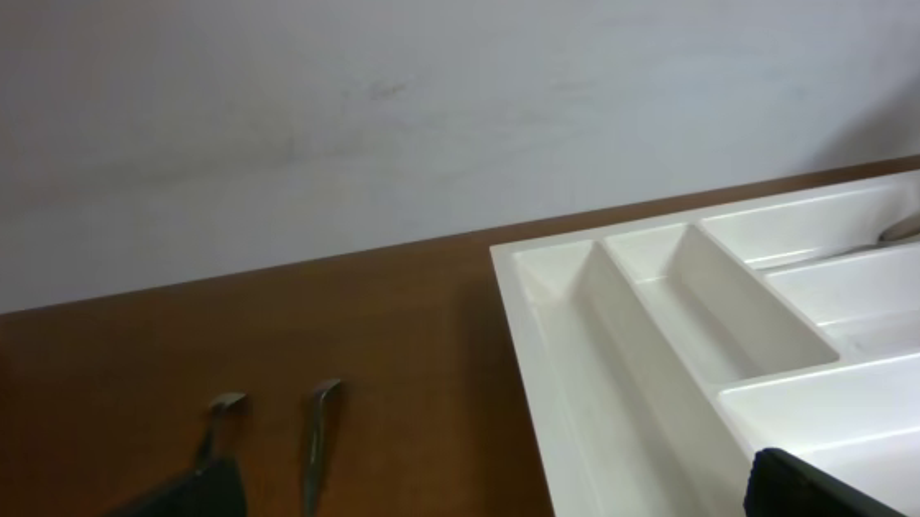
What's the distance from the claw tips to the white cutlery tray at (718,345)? Approximately 324 millimeters.
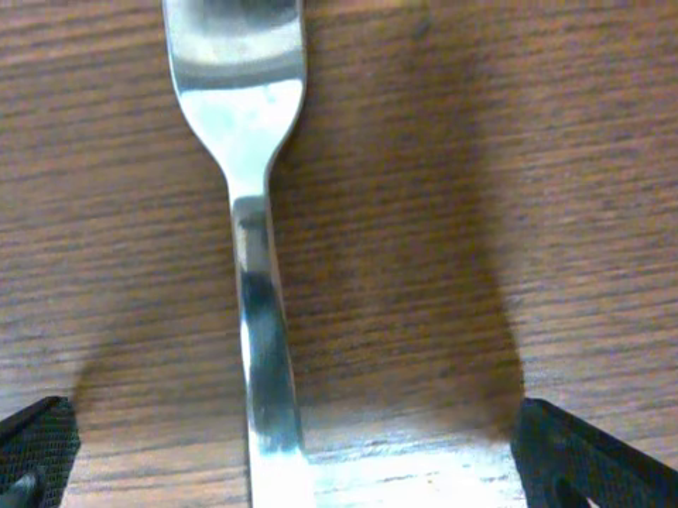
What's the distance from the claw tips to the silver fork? Approximately 77 millimeters.
